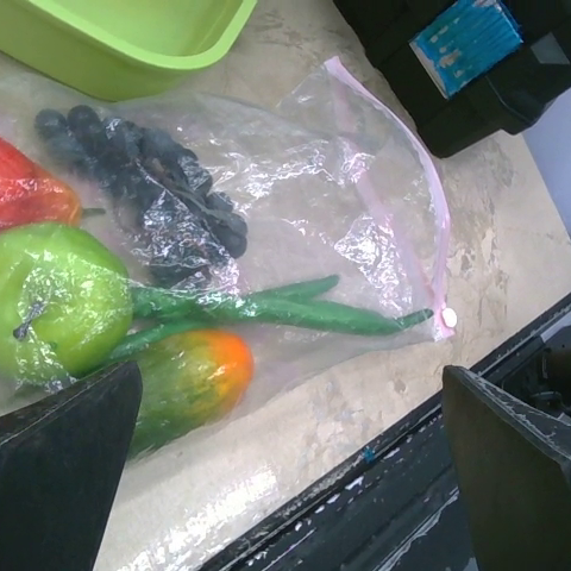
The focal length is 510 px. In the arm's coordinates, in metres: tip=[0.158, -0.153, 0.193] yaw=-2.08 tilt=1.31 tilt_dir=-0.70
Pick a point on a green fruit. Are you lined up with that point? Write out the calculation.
Green fruit: at (39, 312)
Where the gripper would land if lowered straight down: (105, 439)
Offset right in the image ≈ -0.054 m
Offset up in the image ≈ 0.042 m
Image right, in the arm's axes = (cos(yaw), sin(yaw)) = (cos(-2.08), sin(-2.08)) = (-0.487, -0.873)
Image up, in the arm's axes = (-sin(yaw), cos(yaw)) = (0.873, -0.487)
Move = offset right · image right + offset up · image up = -0.054 · (-0.487, -0.873) + 0.042 · (0.873, -0.487) = (0.063, 0.027) m
Target = tip + move = (0.158, -0.153) + (0.063, 0.027) = (0.221, -0.126) m
Length of the move = √(0.063² + 0.027²) = 0.069 m
Lined up (within 0.02 m)? 0.069 ≥ 0.02, so no
